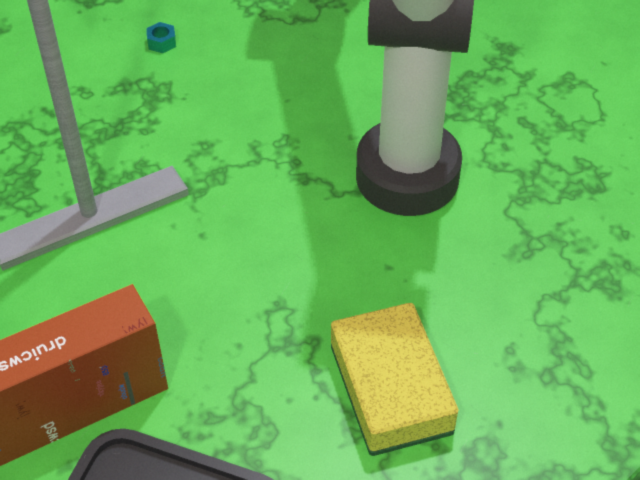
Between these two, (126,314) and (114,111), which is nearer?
(126,314)

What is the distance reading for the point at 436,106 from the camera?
0.85 metres

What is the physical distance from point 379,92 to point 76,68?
27.7 centimetres

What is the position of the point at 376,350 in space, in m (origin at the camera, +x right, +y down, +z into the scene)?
(0.040, 0.078, 0.796)

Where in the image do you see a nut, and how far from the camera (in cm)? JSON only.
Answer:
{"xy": [161, 37], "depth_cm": 106.0}

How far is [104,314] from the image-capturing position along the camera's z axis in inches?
29.71

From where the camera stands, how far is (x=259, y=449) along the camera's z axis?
783 mm

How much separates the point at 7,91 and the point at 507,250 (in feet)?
1.53

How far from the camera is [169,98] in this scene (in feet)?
3.31

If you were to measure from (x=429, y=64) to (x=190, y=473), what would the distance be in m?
0.33

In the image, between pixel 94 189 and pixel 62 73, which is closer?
pixel 62 73

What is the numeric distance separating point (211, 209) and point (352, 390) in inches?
8.60

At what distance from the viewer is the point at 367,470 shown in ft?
2.53

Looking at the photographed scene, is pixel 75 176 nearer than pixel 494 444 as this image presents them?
No

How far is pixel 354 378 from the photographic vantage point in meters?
0.78

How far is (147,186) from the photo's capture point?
924 mm

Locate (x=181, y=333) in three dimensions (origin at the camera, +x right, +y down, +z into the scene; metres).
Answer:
(-0.103, 0.070, 0.845)

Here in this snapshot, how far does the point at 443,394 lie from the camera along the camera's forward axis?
77.2 cm
